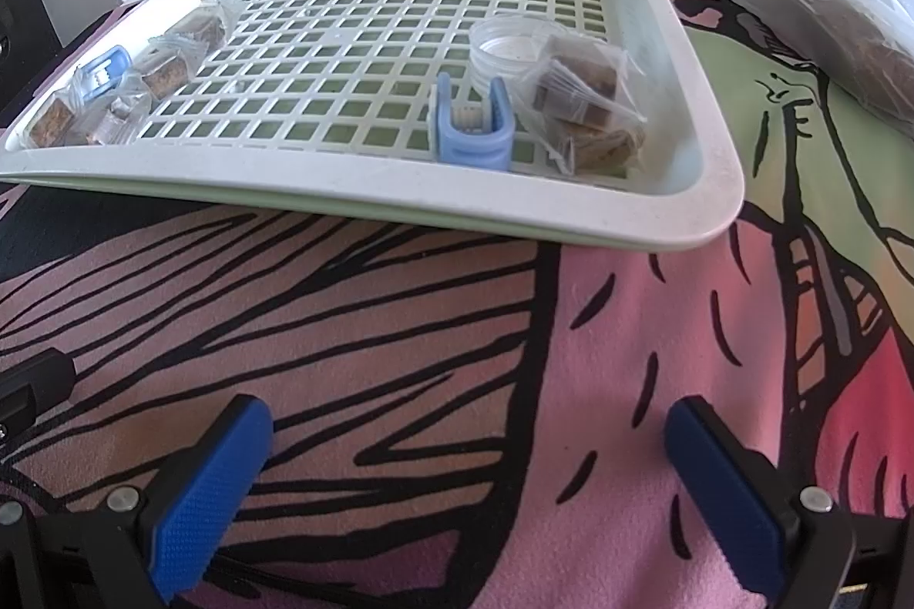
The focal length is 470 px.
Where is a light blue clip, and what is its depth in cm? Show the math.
Location: (464, 136)
Opposite edges: (430, 117), (515, 125)
Size in the image = √((515 - 430)² + (125 - 117)²) = 85 px
Actual size ≈ 2.5 cm
Depth = focal length × actual size / size in the image = 470 × 2.5 / 85 = 13.8 cm
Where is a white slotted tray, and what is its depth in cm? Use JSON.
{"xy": [310, 112], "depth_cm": 16.9}
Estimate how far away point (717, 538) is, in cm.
7.3
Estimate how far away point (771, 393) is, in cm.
11.2
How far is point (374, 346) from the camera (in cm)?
12.4
